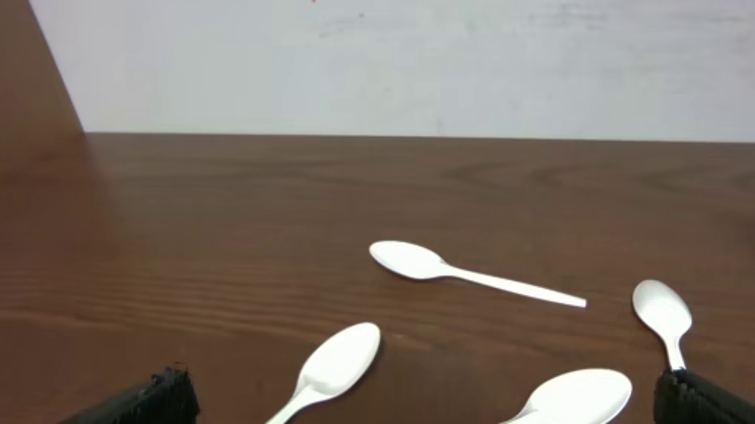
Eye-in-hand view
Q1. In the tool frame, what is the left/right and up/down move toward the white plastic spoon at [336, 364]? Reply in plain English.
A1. Shift 2 inches to the left and 6 inches down.

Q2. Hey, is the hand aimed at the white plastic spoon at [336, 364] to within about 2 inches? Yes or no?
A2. No.

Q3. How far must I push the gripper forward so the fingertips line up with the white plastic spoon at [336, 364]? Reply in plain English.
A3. 6 inches ahead.

